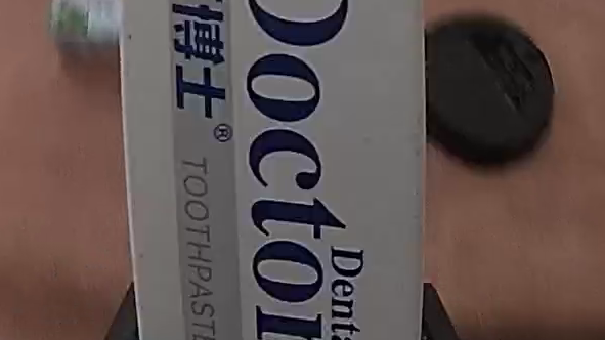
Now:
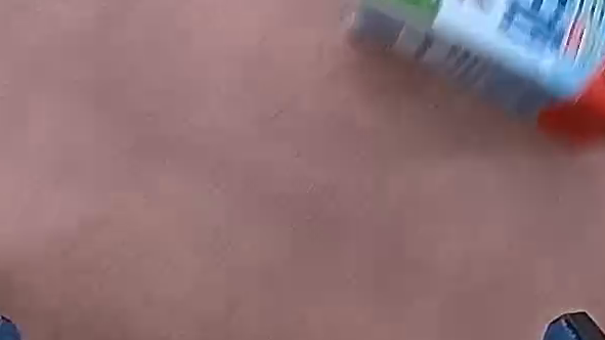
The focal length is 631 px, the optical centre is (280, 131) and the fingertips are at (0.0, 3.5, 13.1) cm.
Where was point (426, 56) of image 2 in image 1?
[99, 56]
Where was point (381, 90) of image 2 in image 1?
[82, 83]
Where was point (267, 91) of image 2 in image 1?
[25, 105]
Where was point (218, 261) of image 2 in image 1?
[19, 203]
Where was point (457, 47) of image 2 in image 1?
[106, 42]
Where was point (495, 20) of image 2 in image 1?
[118, 23]
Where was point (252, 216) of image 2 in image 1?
[31, 172]
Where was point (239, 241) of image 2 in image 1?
[27, 188]
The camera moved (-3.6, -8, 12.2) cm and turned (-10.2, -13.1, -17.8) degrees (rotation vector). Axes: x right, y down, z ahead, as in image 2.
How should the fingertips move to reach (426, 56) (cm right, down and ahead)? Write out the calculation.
Match in image 1: (99, 56)
Lens distortion: small
With the camera's turn undone = (99, 56) rotated by (10.2, 13.1, 17.8) degrees = (291, -87)
Parallax in y = -87 - 56 = -143 px
Pixels from centre = -87 - 131 = -218 px
Depth = (focal length * move down - pixels from centre * move ahead) / parallax = (631 * (-8) - (-218) * 12.2) / (-143) = (-5048 - (-2659.6)) / (-143) = -2388.4 / (-143) = 16.7 cm
Right of the camera = (x - centre x) * depth / focal length = (426 - 280) * 16.7 / 631 = 3.9 cm
Down from the camera = (y - centre y) * depth / focal length = (56 - 131) * 16.7 / 631 = -2.0 cm
From the fingertips = (right, down, depth) - fingertips = (3.9, -2.0, 16.7) - (0.0, 3.5, 13.1) = (3.9, -5.5, 3.6) cm
Would the fingertips close on that exact spot? no
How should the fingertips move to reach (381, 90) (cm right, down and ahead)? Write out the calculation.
Match in image 1: (82, 83)
Lens distortion: small
With the camera's turn undone = (82, 83) rotated by (10.2, 13.1, 17.8) degrees = (267, -64)
Parallax in y = -64 - 90 = -154 px
Pixels from centre = -64 - 131 = -195 px
Depth = (focal length * move down - pixels from centre * move ahead) / parallax = (631 * (-8) - (-195) * 12.2) / (-154) = (-5048 - (-2379)) / (-154) = -2669 / (-154) = 17.3 cm
Right of the camera = (x - centre x) * depth / focal length = (381 - 280) * 17.3 / 631 = 2.8 cm
Down from the camera = (y - centre y) * depth / focal length = (90 - 131) * 17.3 / 631 = -1.1 cm
From the fingertips = (right, down, depth) - fingertips = (2.8, -1.1, 17.3) - (0.0, 3.5, 13.1) = (2.8, -4.6, 4.2) cm
Would the fingertips close on that exact spot? no
